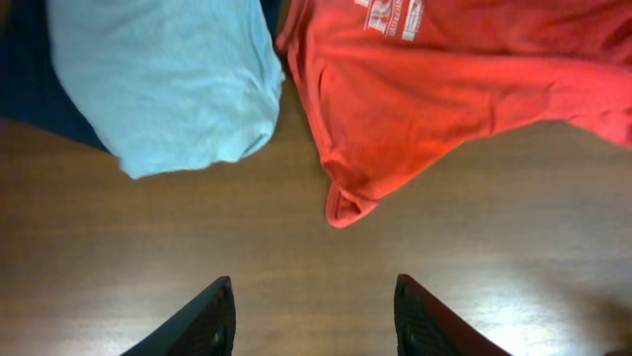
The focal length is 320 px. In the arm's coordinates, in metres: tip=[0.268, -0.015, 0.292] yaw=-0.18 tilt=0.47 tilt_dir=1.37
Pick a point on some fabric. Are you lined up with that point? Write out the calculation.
Fabric: pixel (429, 74)
Going straight down, the gripper lands at: (313, 207)
Offset right in the picture ≈ 0.144 m
Offset up in the picture ≈ 0.170 m
Picture right, in the arm's axes = (cos(yaw), sin(yaw)) = (cos(-0.18), sin(-0.18)) = (0.984, -0.179)
Picture up, in the arm's axes = (-sin(yaw), cos(yaw)) = (0.179, 0.984)
Move = offset right * picture right + offset up * picture up = 0.144 * (0.984, -0.179) + 0.170 * (0.179, 0.984) = (0.172, 0.142) m
New position = tip + move = (0.268, -0.015) + (0.172, 0.142) = (0.440, 0.127) m
Distance to move = sqrt(0.172^2 + 0.142^2) = 0.223 m
Lined up (within 0.02 m)? 0.223 >= 0.02, so no
